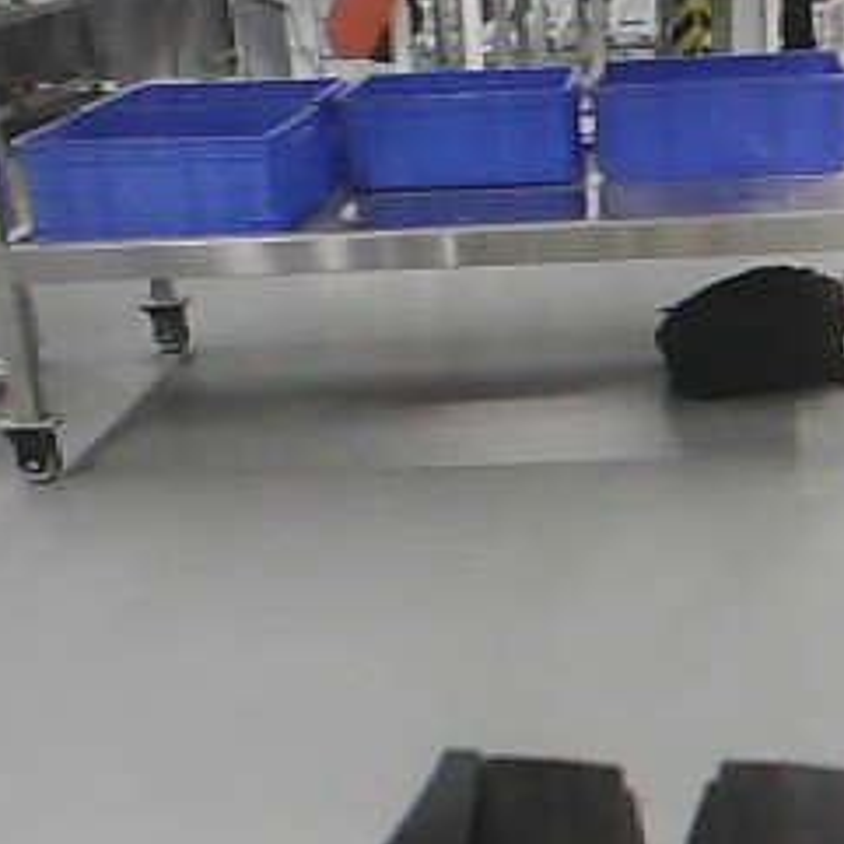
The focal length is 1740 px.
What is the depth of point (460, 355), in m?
3.206
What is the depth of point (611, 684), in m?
2.058
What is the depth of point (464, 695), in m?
2.047
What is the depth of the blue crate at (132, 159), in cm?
270.4
